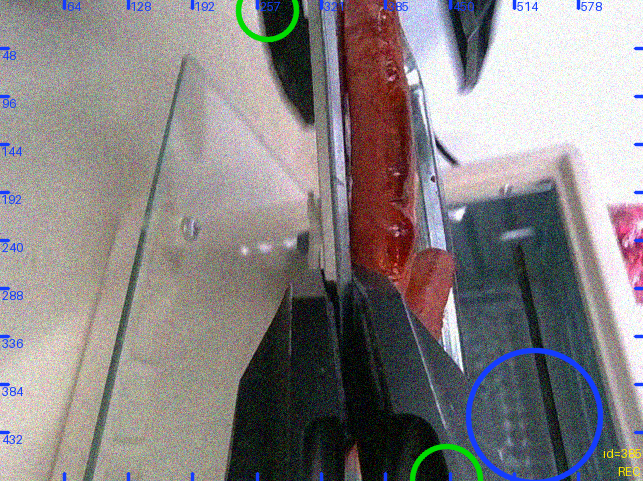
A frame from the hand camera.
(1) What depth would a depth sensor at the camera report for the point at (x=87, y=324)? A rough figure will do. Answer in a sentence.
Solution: From the viewpoint of this photo, the point at (x=87, y=324) is 6 in away.
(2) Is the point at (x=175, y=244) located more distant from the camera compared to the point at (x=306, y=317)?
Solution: yes
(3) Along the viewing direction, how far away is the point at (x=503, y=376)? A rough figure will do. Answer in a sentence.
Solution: The point at (x=503, y=376) has a depth from the camera of 11 in.
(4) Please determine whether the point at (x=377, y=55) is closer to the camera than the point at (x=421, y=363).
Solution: no
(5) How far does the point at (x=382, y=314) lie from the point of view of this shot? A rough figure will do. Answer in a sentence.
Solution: In camera coordinates, the point at (x=382, y=314) has a depth of 3 in.
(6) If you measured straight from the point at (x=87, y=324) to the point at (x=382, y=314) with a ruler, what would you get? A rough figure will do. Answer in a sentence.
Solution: As the crow flies, the point at (x=87, y=324) to the point at (x=382, y=314) is 6 in.
